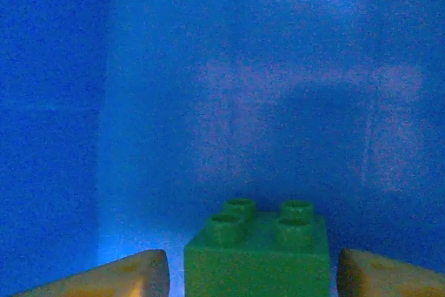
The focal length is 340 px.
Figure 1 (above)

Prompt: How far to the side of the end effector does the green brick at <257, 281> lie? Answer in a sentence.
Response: The sideways correction needed to align the end effector with the green brick at <257, 281> is 0.1 centimetres to the right.

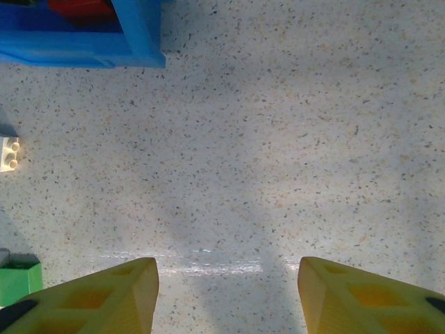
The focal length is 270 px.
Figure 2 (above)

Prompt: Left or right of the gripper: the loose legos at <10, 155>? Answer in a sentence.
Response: Relative to the gripper, the loose legos at <10, 155> is on the left.

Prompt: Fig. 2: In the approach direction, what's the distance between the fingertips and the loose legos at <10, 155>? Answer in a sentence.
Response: Along the tool axis, the loose legos at <10, 155> sits beyond the tool tip by 15.6 centimetres.

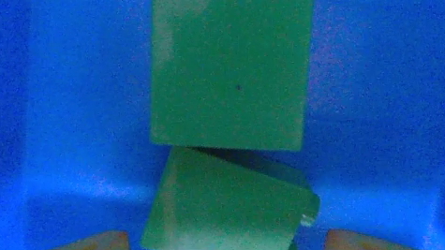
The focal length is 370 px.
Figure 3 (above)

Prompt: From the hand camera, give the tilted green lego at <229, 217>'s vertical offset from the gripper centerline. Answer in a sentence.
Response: The gripper's vertical error to the tilted green lego at <229, 217>, expressed in its own frame, is 0.8 centimetres up.

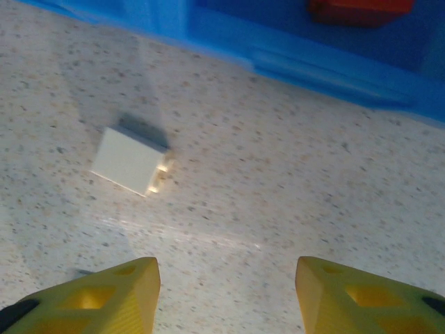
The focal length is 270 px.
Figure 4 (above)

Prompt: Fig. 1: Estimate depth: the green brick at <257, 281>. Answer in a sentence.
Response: Looking through the camera, the green brick at <257, 281> is about 7.1 centimetres away.

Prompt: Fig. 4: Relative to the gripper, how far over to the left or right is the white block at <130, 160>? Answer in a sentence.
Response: To be in line with the white block at <130, 160>, the fingertips should slide 5.9 centimetres to the left.

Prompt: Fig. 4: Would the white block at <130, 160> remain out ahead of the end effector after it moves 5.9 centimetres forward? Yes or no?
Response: yes

